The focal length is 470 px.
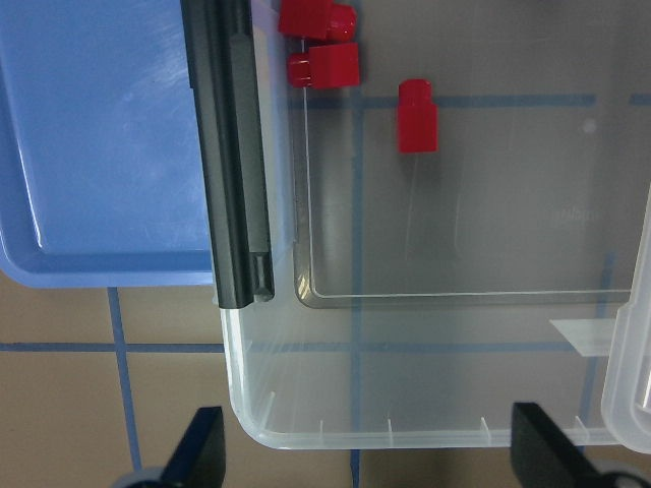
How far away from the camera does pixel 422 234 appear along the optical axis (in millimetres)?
439

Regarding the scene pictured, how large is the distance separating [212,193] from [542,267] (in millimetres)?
330

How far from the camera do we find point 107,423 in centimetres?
50.4

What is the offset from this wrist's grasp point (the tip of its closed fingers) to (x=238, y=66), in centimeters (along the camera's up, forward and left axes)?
(15.0, 8.3, 5.9)

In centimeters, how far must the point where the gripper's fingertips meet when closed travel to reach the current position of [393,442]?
15.8

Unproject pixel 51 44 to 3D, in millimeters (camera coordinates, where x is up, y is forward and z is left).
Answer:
(171, 398, 235)

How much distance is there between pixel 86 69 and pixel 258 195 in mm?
253

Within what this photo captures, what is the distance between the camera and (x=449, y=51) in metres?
0.395

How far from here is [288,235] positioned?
16.80 inches

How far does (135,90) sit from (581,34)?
37.8 centimetres

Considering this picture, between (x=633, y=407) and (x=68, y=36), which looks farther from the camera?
(x=68, y=36)

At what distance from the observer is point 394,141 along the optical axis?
16.38 inches

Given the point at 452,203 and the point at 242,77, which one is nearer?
the point at 242,77

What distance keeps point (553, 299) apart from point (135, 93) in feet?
1.402

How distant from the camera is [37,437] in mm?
512

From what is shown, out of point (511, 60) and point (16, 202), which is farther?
point (16, 202)

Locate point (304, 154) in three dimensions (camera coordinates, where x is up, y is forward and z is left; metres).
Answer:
(0.082, 0.419, 0.021)

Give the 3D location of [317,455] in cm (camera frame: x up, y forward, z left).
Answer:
(-22.7, 50.9, 1.1)

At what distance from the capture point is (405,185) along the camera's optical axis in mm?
426

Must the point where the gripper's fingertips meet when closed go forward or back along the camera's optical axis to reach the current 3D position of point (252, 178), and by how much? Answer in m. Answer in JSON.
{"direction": "forward", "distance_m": 0.099}

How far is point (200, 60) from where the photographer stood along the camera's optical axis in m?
0.236

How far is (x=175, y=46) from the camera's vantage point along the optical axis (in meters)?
0.397

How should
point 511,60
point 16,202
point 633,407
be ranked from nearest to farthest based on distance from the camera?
point 633,407, point 511,60, point 16,202

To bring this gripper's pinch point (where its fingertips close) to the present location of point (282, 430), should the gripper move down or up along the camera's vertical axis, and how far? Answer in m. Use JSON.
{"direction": "down", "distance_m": 0.061}

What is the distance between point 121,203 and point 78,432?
264 millimetres

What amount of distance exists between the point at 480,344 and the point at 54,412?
0.452 meters

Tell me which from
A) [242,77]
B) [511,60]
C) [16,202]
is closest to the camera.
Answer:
[242,77]
